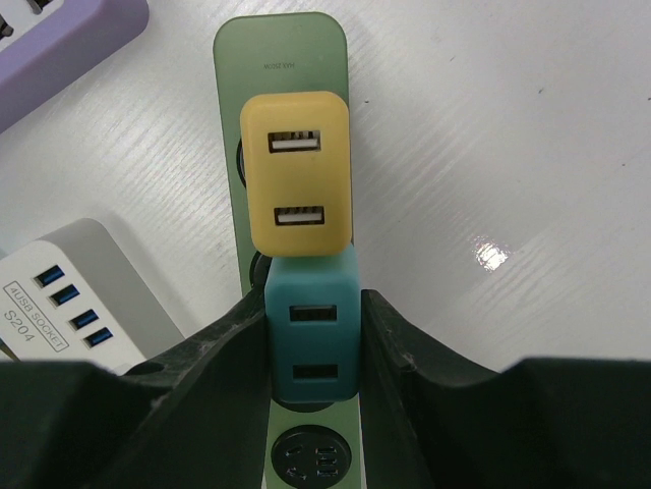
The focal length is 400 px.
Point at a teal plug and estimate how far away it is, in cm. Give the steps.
Pixel: (312, 341)
Opposite edges: (269, 331), (360, 322)
Span in pixels = √((360 − 269)² + (331 − 322)²) = 91 px
True span ≈ 2.5 cm
Distance from the camera = focal length × true span / span in pixels = 400 × 2.5 / 91 = 11.0 cm
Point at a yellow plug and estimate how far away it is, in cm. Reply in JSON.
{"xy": [296, 173], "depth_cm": 9.5}
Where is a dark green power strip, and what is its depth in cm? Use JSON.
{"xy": [280, 41], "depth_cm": 12.9}
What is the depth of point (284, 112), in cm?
9.0
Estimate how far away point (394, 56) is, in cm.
15.8
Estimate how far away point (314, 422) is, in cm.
17.7
